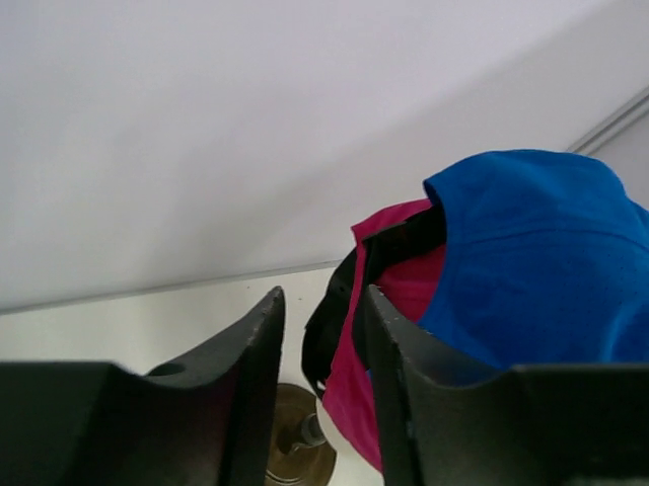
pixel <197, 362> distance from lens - 7.8 cm.
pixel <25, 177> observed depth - 30.0 cm.
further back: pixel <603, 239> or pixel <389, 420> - Pixel <603, 239>.
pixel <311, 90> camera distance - 34.0 cm.
